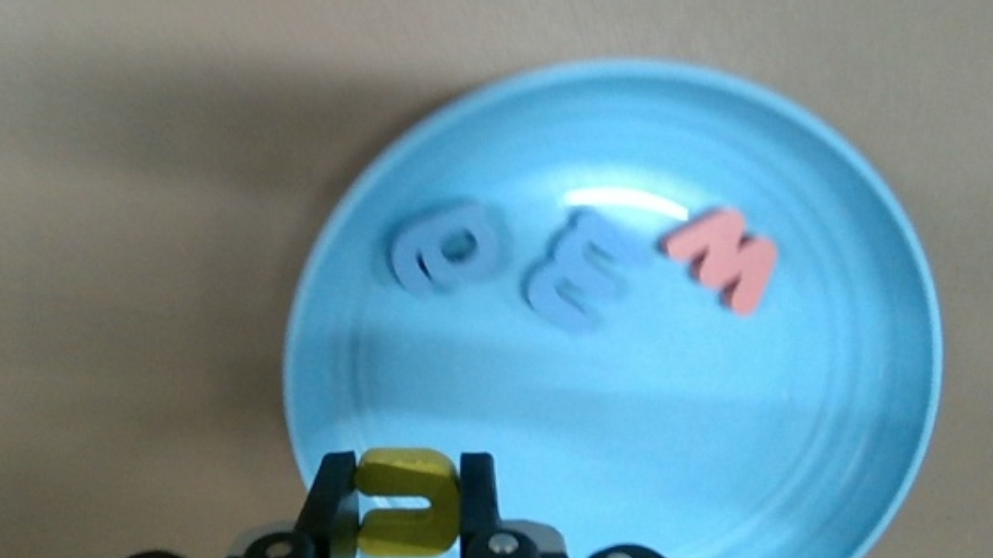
A ruler laid along the red letter at pixel <725, 258> would read about 3 cm.
Along the camera's viewing axis, the blue plate is 23 cm out.
The physical width of the red letter at pixel <725, 258> comes out to 2 cm.
Given the red letter at pixel <725, 258> and the yellow letter at pixel <441, 502>, the farther one from the lens is the red letter.
